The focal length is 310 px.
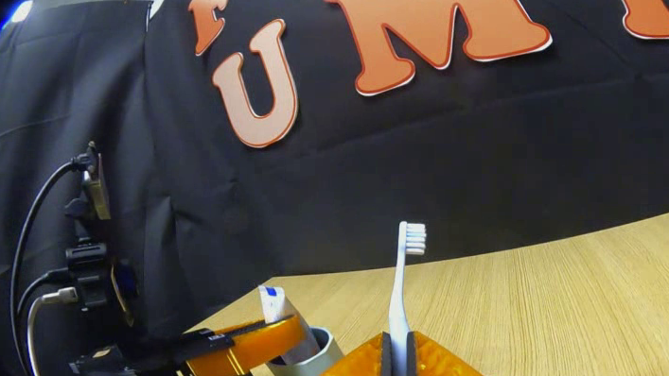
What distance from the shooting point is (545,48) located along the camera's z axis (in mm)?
369

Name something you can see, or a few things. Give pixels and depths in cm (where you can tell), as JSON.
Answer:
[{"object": "cup", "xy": [304, 370], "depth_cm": 25.1}, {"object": "tube", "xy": [272, 301]}]

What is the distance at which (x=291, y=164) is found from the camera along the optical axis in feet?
2.380

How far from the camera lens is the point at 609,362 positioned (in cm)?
15.6

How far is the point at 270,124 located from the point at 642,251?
836 millimetres

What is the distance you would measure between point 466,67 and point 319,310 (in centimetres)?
60.3

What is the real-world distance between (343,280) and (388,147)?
37.1 cm

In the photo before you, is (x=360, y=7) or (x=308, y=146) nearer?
(x=360, y=7)

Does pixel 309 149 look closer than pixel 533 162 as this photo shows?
No

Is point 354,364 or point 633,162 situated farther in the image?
point 633,162

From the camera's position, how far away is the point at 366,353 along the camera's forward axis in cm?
11.7

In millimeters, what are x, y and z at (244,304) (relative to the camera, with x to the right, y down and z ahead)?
(-257, 349, 745)

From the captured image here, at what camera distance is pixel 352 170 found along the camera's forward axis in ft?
2.110

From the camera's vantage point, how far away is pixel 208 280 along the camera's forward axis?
94.0cm

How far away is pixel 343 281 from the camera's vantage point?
2.281 feet

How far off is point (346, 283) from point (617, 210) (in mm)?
613

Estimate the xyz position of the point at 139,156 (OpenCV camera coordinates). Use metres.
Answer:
(-0.699, -0.134, 0.909)

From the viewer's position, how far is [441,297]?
1.525 feet
